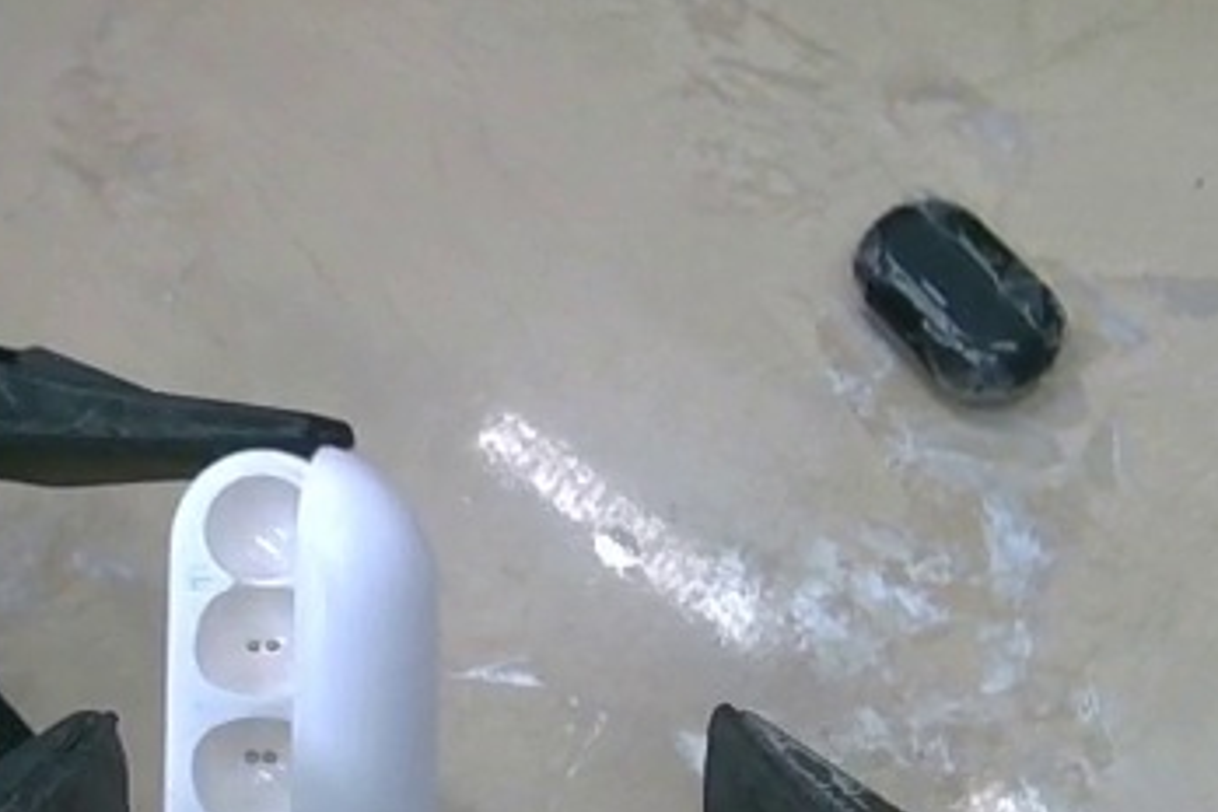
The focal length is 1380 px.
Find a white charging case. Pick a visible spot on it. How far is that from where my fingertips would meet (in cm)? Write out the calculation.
Where the fingertips would meet: at (410, 740), depth ≈ 14.9 cm
White charging case: at (299, 736), depth ≈ 17.6 cm
Ahead = object depth - fingertip depth = 17.6 - 14.9 = 2.7 cm
Right of the fingertips ≈ -1.4 cm
Down from the fingertips ≈ 0.3 cm
Distance = √(ahead² + right² + down²) = √(2.7² + (-1.4)² + 0.3²) = 3.1 cm
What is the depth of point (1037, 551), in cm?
38.1
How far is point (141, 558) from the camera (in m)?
0.474
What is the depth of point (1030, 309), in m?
0.378
